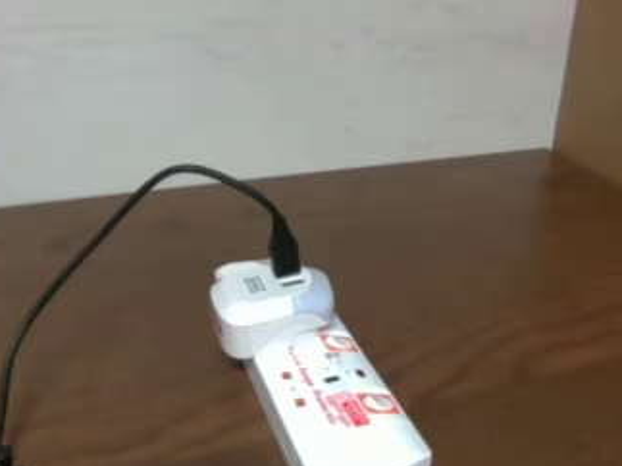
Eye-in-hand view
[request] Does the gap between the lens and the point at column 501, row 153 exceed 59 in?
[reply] no
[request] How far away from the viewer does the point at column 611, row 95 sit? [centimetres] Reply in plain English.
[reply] The distance from the camera to the point at column 611, row 95 is 64.4 cm.
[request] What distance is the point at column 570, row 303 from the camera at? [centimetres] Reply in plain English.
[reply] The point at column 570, row 303 has a depth from the camera of 44.7 cm.
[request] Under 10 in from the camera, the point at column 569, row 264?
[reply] no
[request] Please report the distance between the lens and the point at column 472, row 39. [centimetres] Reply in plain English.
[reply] The point at column 472, row 39 sits 65.8 cm from the camera.
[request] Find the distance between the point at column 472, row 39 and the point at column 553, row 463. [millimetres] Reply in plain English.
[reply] As the crow flies, the point at column 472, row 39 to the point at column 553, row 463 is 472 mm.
